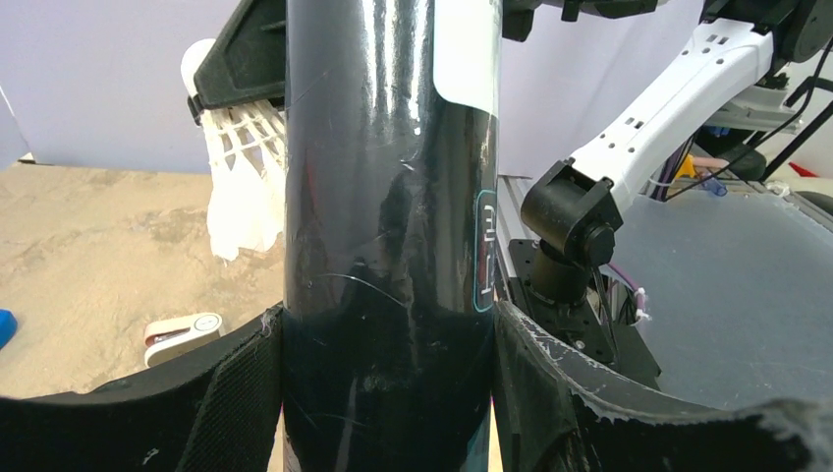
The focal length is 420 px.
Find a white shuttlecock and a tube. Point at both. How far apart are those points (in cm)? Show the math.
White shuttlecock: pixel (244, 128), depth ≈ 16.0 cm
Tube: pixel (391, 61), depth ≈ 9.6 cm
Gap across the image ≈ 6.1 cm
Depth gap = 16.0 − 9.6 = 6.4 cm
Total distance = √(gap across the image² + depth gap²) = √(6.1² + 6.4²) = 8.8 cm
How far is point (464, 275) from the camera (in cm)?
10.5
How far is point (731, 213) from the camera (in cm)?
68.2
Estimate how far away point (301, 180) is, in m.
0.10
